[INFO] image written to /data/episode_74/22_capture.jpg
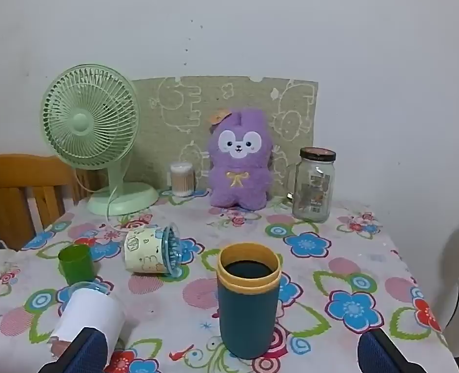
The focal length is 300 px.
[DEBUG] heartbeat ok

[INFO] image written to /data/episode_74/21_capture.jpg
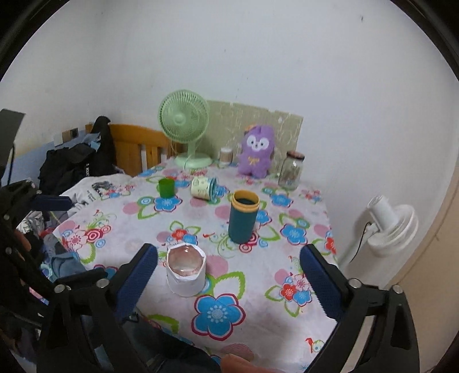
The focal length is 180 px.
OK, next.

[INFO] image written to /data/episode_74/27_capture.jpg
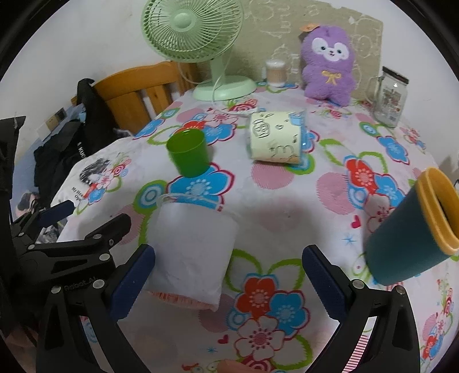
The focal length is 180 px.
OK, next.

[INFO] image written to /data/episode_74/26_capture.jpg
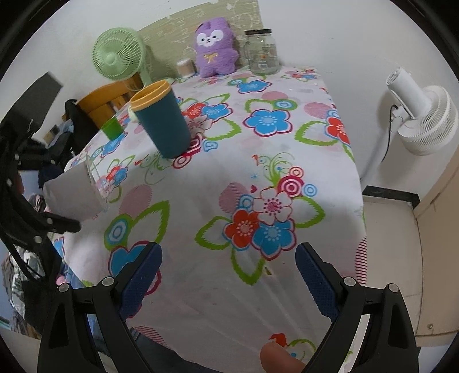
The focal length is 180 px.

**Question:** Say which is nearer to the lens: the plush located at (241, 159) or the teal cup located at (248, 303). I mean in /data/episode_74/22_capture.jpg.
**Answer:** The nearer to the camera, of the plush located at (241, 159) and the teal cup located at (248, 303), is the teal cup.

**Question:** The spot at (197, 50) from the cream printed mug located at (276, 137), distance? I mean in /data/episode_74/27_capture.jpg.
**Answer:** The 3D distance between the spot at (197, 50) and the cream printed mug located at (276, 137) comes to 27.1cm.

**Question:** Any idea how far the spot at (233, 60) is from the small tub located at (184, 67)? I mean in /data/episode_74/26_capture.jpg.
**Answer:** The Euclidean distance from the spot at (233, 60) to the small tub located at (184, 67) measures 20.3cm.

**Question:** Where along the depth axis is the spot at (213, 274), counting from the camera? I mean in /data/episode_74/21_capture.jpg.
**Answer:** The camera is separated from the spot at (213, 274) by 31.5cm.

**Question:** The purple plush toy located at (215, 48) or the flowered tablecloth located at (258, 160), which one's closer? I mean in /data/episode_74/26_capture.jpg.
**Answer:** Comparing how far the flowered tablecloth located at (258, 160) and the purple plush toy located at (215, 48) are from the camera, the nearer is the flowered tablecloth.

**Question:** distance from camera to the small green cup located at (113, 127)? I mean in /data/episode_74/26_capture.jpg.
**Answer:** The estimated depth of the small green cup located at (113, 127) from the camera is 36.0cm.

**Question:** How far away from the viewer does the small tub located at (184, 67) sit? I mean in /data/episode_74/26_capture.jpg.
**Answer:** The distance between the lens and the small tub located at (184, 67) is 51.6cm.

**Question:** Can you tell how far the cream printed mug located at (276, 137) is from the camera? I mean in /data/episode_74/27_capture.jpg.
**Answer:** The depth of the cream printed mug located at (276, 137) is 18.0cm.

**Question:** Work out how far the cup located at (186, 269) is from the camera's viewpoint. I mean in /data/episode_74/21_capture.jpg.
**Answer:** In camera coordinates, the cup located at (186, 269) has a depth of 24.2cm.

